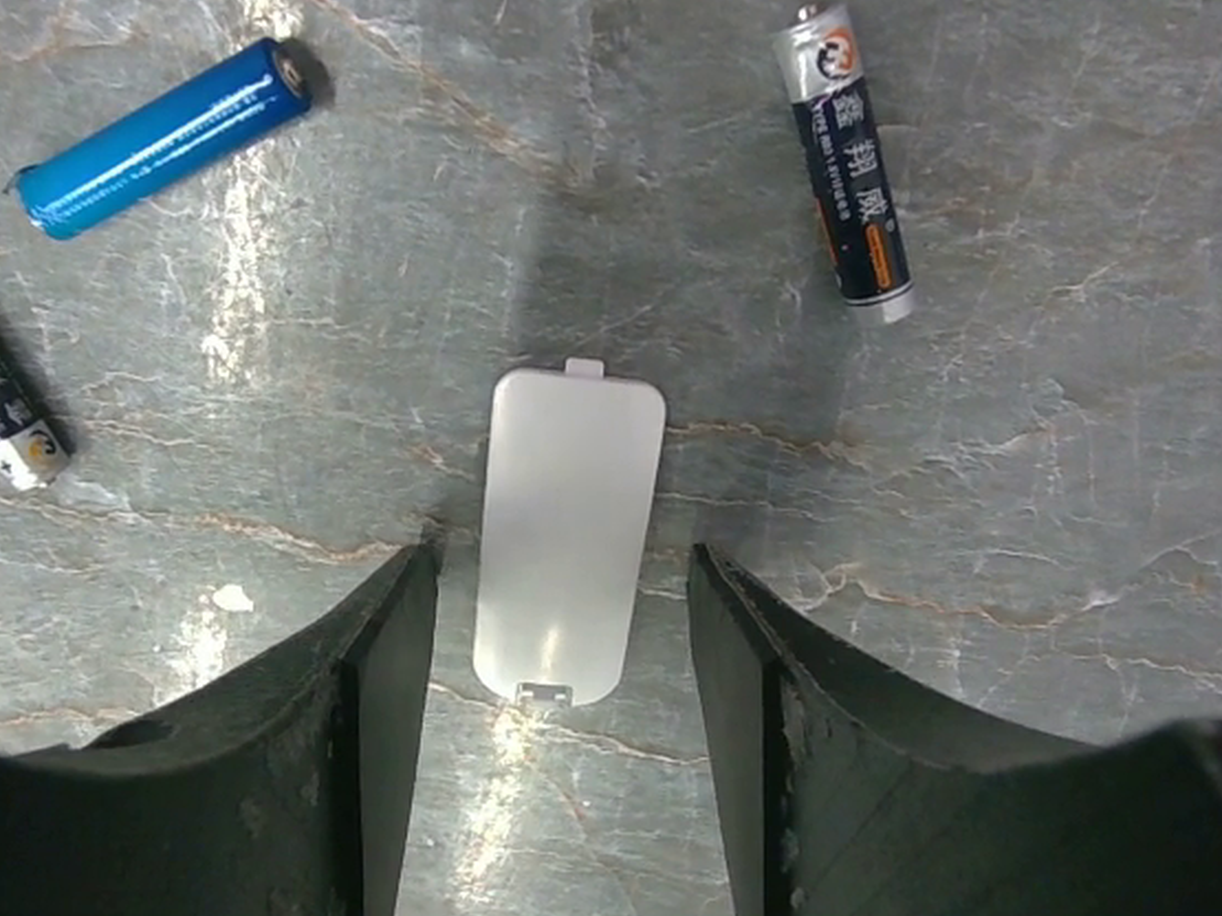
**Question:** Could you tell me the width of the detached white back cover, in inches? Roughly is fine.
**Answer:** 1 in

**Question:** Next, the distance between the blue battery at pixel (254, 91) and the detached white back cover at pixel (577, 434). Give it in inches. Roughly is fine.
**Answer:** 3 in

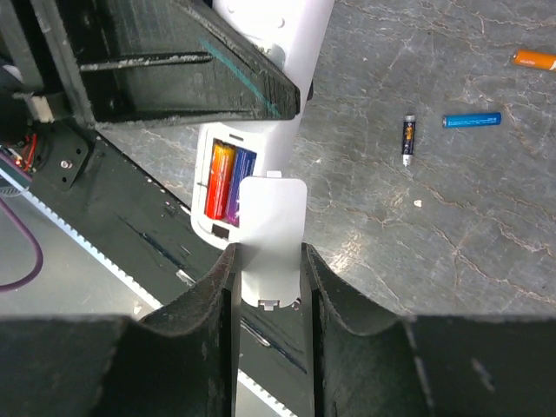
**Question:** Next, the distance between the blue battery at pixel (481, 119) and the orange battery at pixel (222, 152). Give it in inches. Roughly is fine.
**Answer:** 9 in

